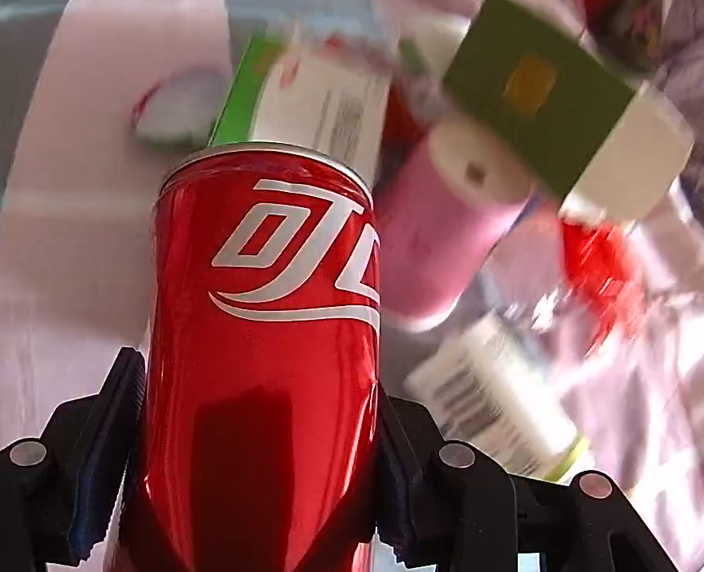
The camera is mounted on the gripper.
From the camera's viewpoint, the farther of the point at (176, 546) and the pink cup seen at (446, 240) is the pink cup seen at (446, 240).
Along the camera's viewing axis, the point at (325, 159) is 105 mm out.
The point at (429, 279) and the point at (280, 313) differ in depth, and the closer of them is the point at (280, 313).
Comparing how far the point at (6, 51) and the point at (250, 194) are from the camera, the nearer is the point at (250, 194).
The point at (128, 267) is at a depth of 211 mm.
The point at (429, 279) and the point at (250, 194) sit about 144 mm from each other.
